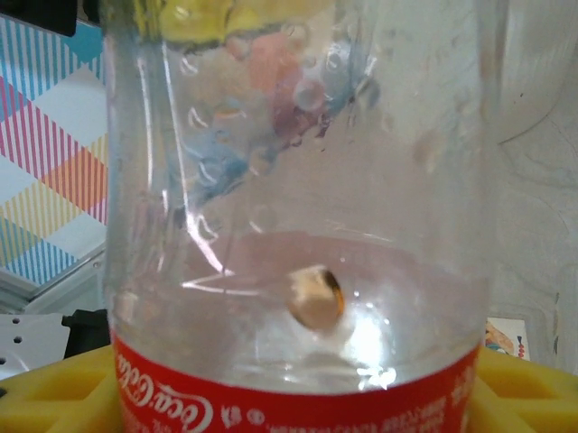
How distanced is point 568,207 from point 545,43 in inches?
6.34

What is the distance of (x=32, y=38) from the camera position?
421mm

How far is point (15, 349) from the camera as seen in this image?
28.9 centimetres

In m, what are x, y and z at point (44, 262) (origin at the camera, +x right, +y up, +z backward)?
(-0.427, -0.079, -0.626)

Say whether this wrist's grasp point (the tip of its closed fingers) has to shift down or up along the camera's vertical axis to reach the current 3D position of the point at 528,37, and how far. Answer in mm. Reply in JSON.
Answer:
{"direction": "up", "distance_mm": 198}

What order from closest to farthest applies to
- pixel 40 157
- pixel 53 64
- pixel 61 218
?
pixel 53 64 < pixel 40 157 < pixel 61 218

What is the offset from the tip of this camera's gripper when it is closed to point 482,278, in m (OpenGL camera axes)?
(0.191, -0.024, -0.249)

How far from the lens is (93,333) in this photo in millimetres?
337

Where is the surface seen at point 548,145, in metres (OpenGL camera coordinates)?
(0.302, 0.083, -0.402)

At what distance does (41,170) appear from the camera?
0.524 m

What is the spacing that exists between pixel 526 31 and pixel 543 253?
0.206 m

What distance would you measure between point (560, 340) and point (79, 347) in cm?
42.2

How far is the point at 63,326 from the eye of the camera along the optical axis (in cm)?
32.6

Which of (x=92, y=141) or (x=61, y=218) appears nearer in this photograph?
(x=92, y=141)

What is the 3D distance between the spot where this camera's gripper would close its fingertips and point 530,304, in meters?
0.323

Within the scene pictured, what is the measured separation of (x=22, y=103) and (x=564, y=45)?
0.630 metres

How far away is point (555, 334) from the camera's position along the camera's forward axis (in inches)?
11.85

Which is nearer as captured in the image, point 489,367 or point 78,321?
point 489,367

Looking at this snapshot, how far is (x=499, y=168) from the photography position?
1.347ft

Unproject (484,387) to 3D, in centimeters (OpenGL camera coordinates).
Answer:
(3.7, -3.1, -6.5)

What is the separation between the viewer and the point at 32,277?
0.637 meters

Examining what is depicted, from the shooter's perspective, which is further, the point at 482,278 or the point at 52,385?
the point at 482,278

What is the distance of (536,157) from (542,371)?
418 millimetres

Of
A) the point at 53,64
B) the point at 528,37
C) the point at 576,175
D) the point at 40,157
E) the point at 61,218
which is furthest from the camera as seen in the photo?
the point at 61,218

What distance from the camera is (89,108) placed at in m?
0.494

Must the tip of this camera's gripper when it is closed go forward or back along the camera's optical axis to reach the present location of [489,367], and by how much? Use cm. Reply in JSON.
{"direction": "back", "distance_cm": 2.2}
